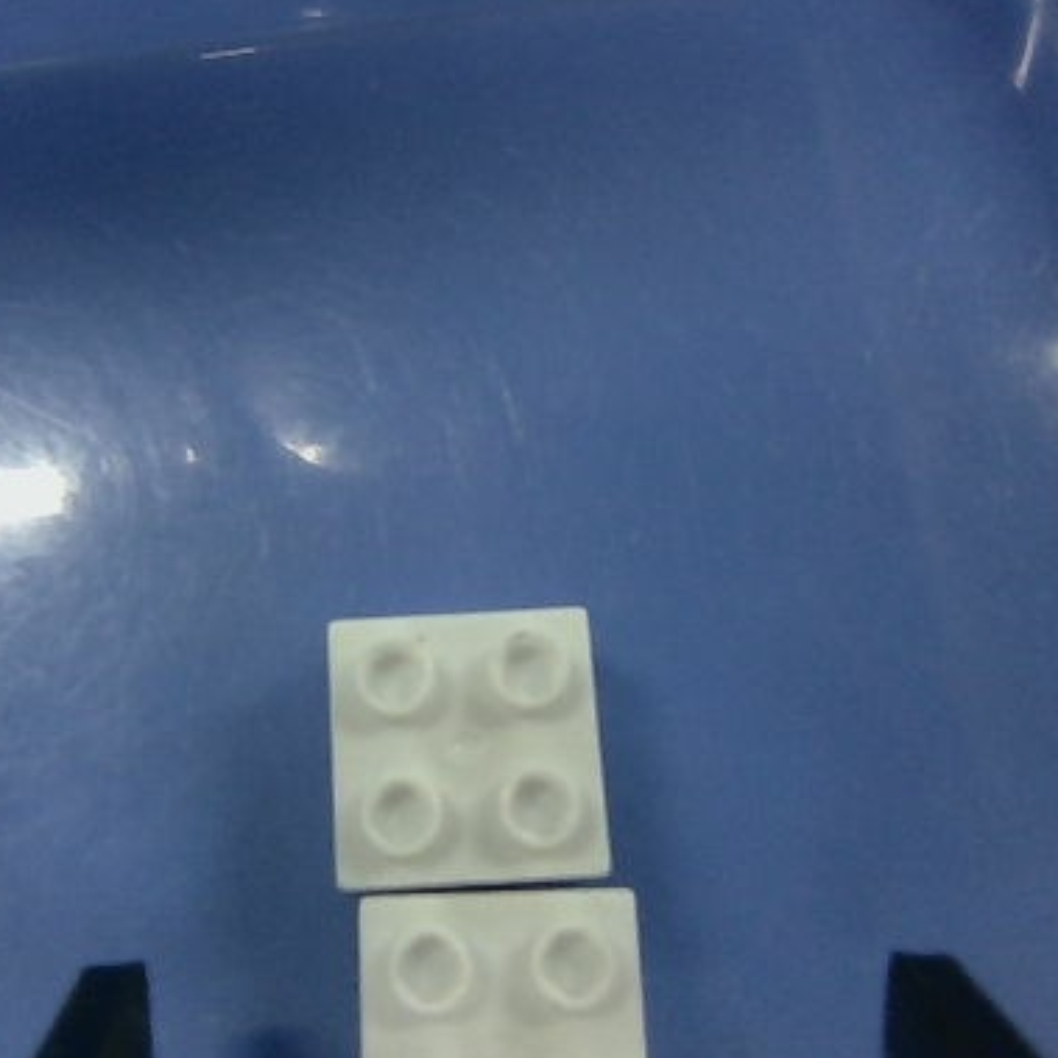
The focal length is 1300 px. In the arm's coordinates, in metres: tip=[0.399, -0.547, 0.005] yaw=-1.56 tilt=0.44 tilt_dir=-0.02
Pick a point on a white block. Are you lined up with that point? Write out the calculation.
White block: at (501, 997)
Spot straight below the gripper: (511, 997)
Gap right in the picture ~ -0.002 m
Gap up in the picture ~ 0.000 m
Picture right, in the arm's axes = (cos(yaw), sin(yaw)) = (cos(-1.56), sin(-1.56)) = (0.011, -1.000)
Picture up, in the arm's axes = (-sin(yaw), cos(yaw)) = (1.000, 0.011)
Move = gap right * picture right + gap up * picture up = -0.002 * (0.011, -1.000) + 0.000 * (1.000, 0.011) = (0.000, 0.002) m
Target = tip + move = (0.399, -0.547) + (0.000, 0.002) = (0.399, -0.545) m
Distance to move = sqrt(0.000**2 + 0.002**2) = 0.002 m
Lined up (within 0.02 m)? 0.002 < 0.02, so yes
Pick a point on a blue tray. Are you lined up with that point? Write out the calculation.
Blue tray: at (766, 263)
Spot straight below the gripper: (511, 997)
Gap right in the picture ~ 0.043 m
Gap up in the picture ~ 0.103 m
Picture right, in the arm's axes = (cos(yaw), sin(yaw)) = (cos(-1.56), sin(-1.56)) = (0.011, -1.000)
Picture up, in the arm's axes = (-sin(yaw), cos(yaw)) = (1.000, 0.011)
Move = gap right * picture right + gap up * picture up = 0.043 * (0.011, -1.000) + 0.103 * (1.000, 0.011) = (0.103, -0.042) m
Target = tip + move = (0.399, -0.547) + (0.103, -0.042) = (0.502, -0.589) m
Distance to move = sqrt(0.103**2 + (-0.042)**2) = 0.111 m
Lined up (within 0.02 m)? 0.111 >= 0.02, so no
